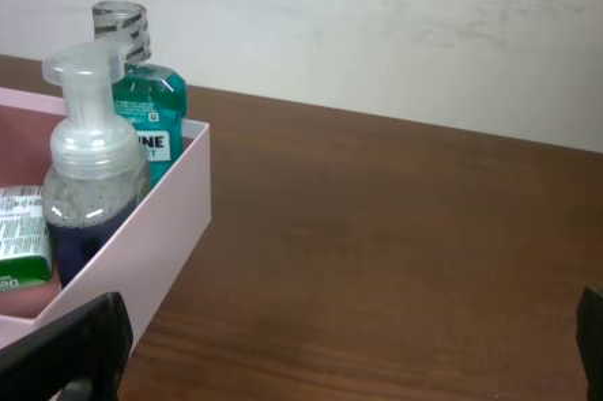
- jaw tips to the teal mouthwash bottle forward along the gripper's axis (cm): 20.8
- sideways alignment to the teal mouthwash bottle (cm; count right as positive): -12.8
